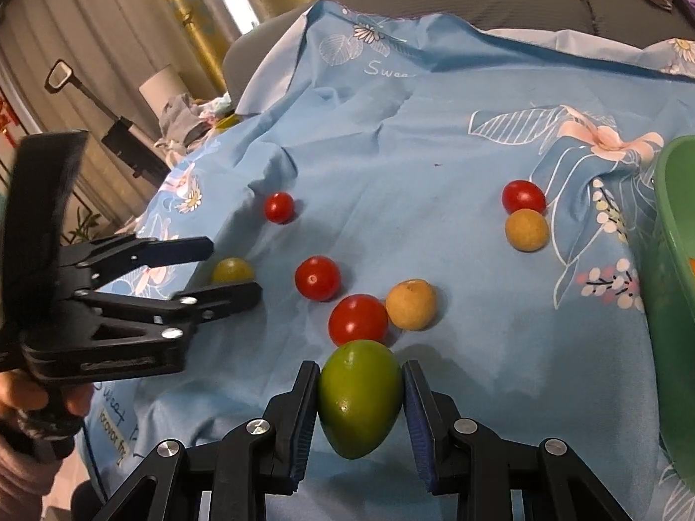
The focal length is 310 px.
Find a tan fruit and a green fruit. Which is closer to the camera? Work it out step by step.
Tan fruit: at (410, 304), depth: about 14.8 cm
Green fruit: at (361, 387), depth: about 9.8 cm
Depths: 9.8 < 14.8
Closer: green fruit
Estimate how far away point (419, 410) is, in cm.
8.7
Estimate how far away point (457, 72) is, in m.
0.371
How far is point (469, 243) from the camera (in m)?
0.182
